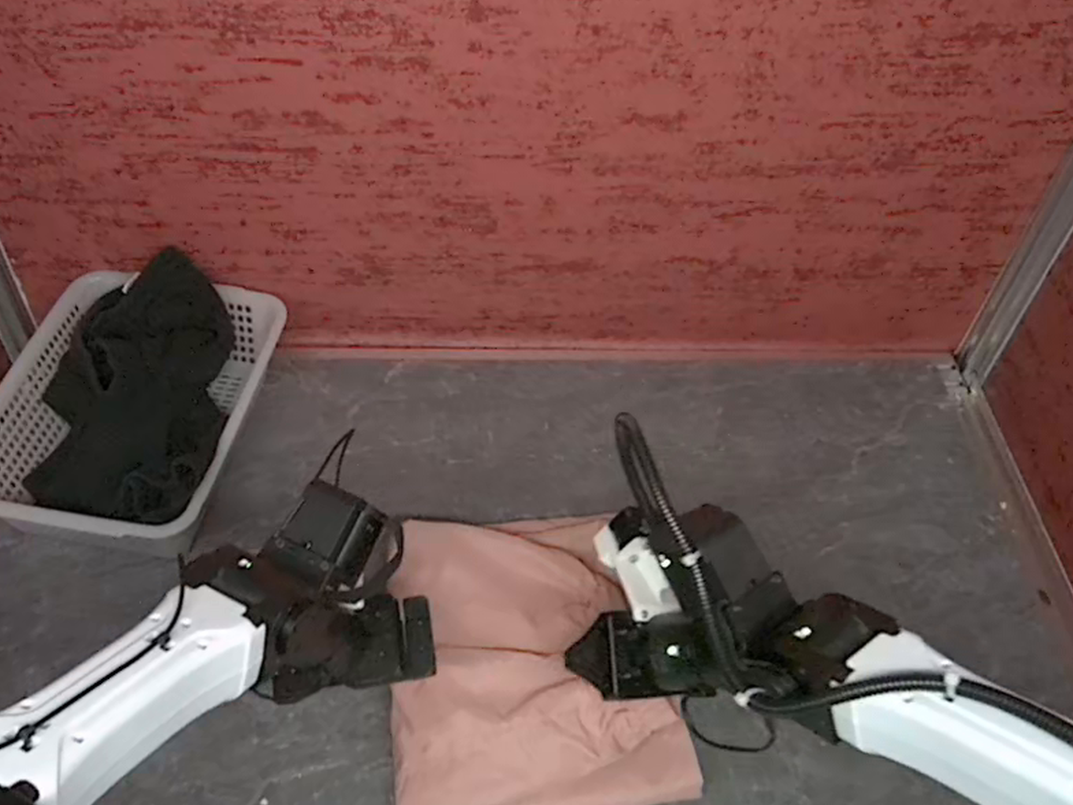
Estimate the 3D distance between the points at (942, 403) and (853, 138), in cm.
36.2
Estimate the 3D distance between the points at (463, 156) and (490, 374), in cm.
28.6
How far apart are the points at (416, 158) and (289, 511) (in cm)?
40.6
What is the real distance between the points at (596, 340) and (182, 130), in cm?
54.8
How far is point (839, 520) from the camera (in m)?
1.092
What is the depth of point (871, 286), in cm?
118.9
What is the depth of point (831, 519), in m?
1.086
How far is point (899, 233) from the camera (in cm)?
112.7
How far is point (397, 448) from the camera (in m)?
1.142
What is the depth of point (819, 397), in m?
1.212
